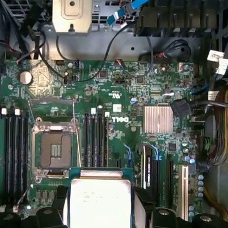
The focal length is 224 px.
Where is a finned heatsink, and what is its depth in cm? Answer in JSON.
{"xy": [158, 118], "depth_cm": 34.4}
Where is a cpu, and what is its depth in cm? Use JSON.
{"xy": [100, 207], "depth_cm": 13.9}
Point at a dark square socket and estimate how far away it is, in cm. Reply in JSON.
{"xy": [53, 151], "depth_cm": 35.3}
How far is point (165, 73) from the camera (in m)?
0.35
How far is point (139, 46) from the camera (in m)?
0.37
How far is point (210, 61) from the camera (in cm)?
31.3
